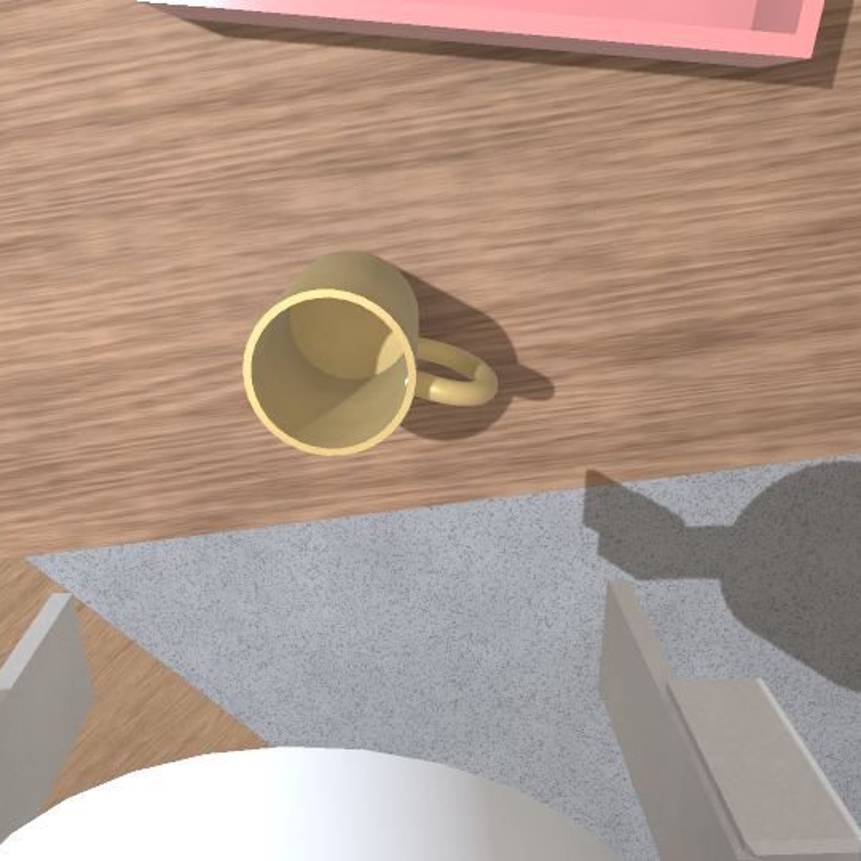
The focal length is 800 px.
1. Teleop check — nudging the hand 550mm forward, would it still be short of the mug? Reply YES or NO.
NO
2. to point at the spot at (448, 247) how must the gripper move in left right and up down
right: 37mm, up: 28mm
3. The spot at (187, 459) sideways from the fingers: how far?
left: 98mm
